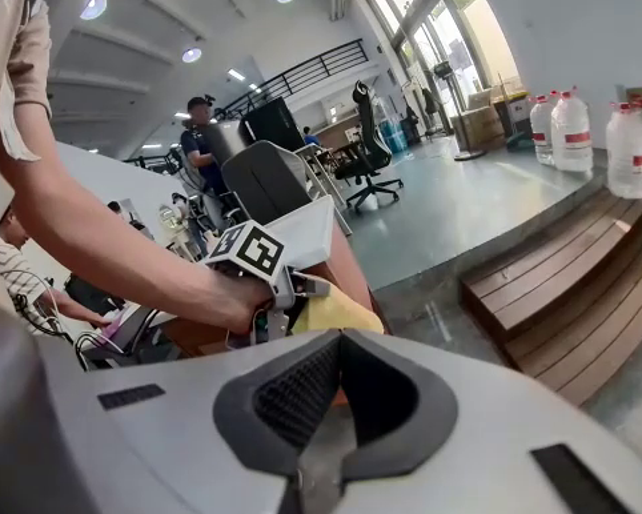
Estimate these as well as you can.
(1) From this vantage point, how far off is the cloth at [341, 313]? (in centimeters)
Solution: 37.0 cm
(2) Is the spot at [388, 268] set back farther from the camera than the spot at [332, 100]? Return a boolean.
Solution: False
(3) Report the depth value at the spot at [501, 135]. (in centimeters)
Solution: 163.6 cm
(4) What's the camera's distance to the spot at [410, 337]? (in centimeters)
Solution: 91.9 cm
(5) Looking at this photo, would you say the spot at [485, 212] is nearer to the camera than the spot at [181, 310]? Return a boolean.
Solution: False
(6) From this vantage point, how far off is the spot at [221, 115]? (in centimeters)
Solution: 495.5 cm
